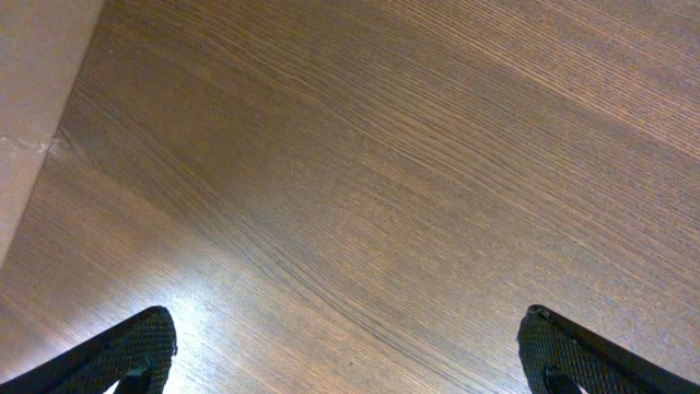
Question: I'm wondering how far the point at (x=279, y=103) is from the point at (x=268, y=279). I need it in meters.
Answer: 0.177 m.

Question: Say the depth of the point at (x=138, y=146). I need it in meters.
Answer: 0.386 m.

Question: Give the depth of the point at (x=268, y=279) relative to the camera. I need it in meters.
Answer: 0.360 m.

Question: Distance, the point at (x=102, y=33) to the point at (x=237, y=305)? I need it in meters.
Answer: 0.335 m.

